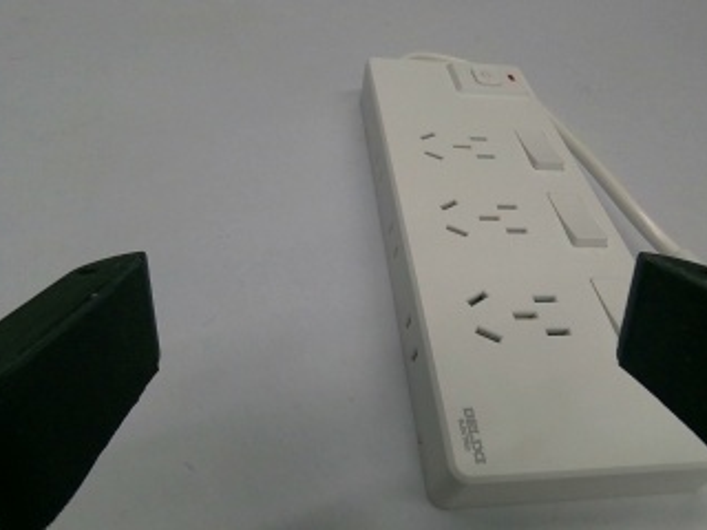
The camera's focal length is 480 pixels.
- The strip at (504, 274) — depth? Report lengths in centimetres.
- About 16.5 cm.
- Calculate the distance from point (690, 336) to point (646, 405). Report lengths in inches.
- About 2.9 in.
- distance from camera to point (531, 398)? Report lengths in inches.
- About 5.3 in.
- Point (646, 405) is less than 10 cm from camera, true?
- No.
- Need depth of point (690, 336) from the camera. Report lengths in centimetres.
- About 7.7 cm.
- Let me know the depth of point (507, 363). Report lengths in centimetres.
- About 14.2 cm.
